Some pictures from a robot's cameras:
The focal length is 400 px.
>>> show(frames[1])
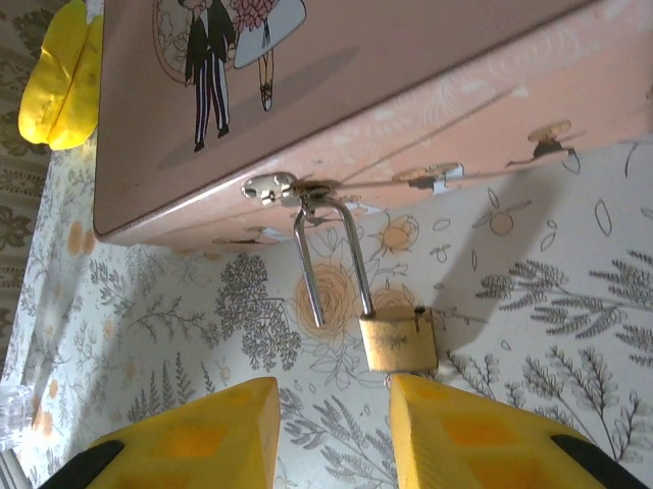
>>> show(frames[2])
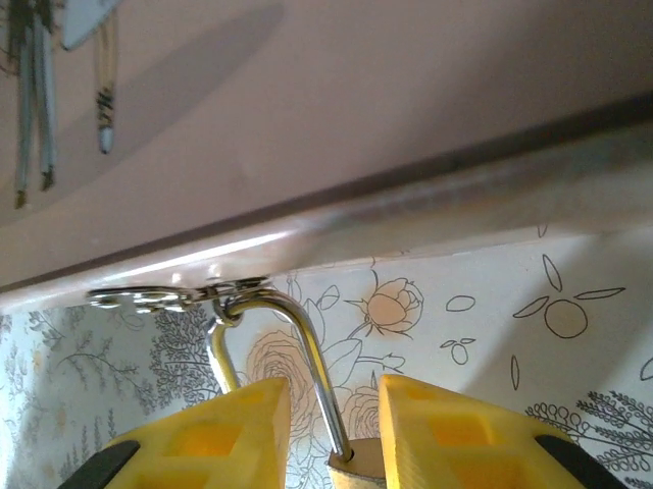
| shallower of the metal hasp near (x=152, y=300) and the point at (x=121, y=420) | metal hasp near (x=152, y=300) |
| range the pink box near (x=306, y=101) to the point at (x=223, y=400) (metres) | 0.063 |
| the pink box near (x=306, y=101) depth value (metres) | 0.034 |
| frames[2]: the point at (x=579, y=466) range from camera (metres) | 0.056 |
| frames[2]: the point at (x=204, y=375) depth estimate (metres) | 0.177 |
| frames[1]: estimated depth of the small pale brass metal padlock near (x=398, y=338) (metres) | 0.163 |
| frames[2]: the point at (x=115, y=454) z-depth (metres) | 0.061 |
